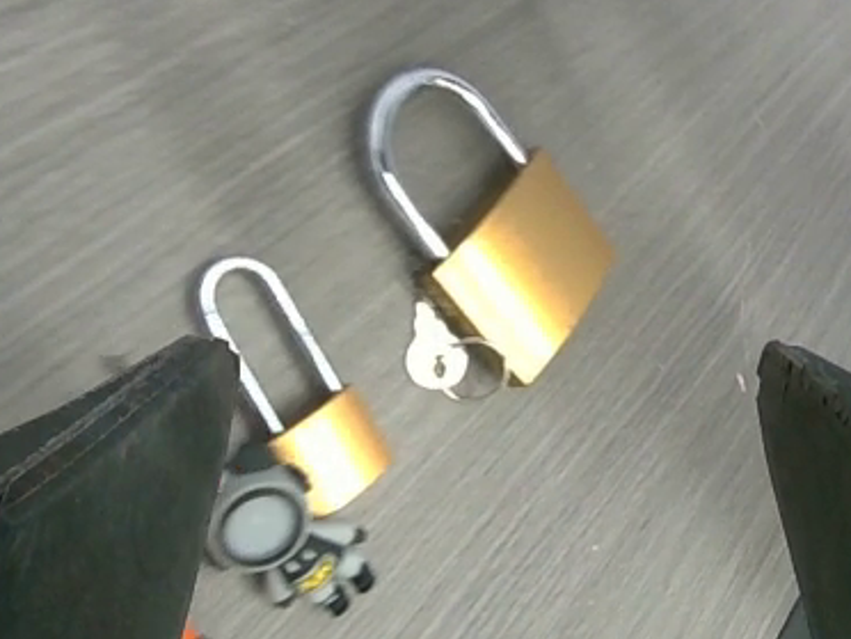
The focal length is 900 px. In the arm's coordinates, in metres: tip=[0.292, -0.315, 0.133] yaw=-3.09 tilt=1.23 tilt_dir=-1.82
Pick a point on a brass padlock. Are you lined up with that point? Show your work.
Brass padlock: pixel (522, 278)
Where the gripper would land if it went straight down: (211, 400)
Gap right in the picture ≈ 0.091 m
Gap up in the picture ≈ 0.042 m
Picture right, in the arm's axes = (cos(yaw), sin(yaw)) = (cos(-3.09), sin(-3.09)) = (-0.999, -0.052)
Picture up, in the arm's axes = (-sin(yaw), cos(yaw)) = (0.052, -0.999)
Move = gap right * picture right + gap up * picture up = 0.091 * (-0.999, -0.052) + 0.042 * (0.052, -0.999) = (-0.089, -0.047) m
Goal = tip + move = (0.292, -0.315) + (-0.089, -0.047) = (0.203, -0.362) m
Length of the move = sqrt((-0.089)^2 + (-0.047)^2) = 0.101 m
Lined up (within 0.02 m)? 0.101 >= 0.02, so no
